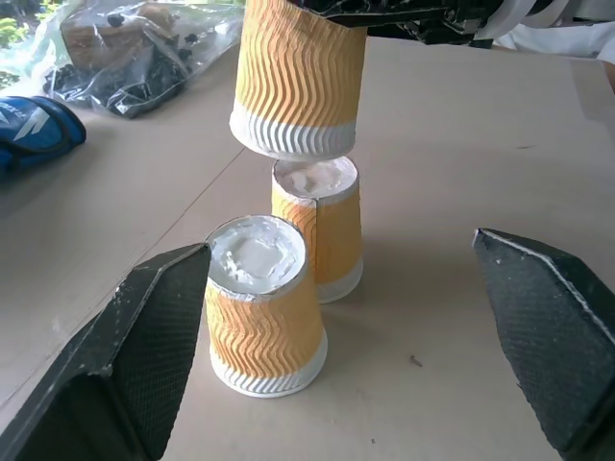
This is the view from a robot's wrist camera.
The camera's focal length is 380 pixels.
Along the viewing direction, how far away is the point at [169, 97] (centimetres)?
around 51.0 cm
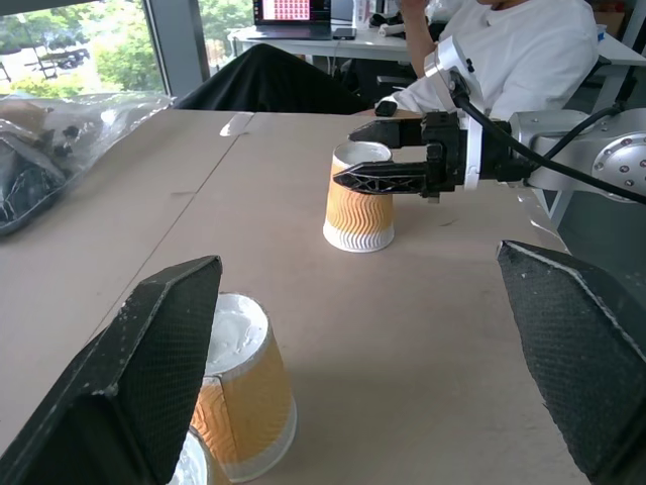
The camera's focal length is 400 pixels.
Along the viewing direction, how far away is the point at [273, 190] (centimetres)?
around 48.2 cm
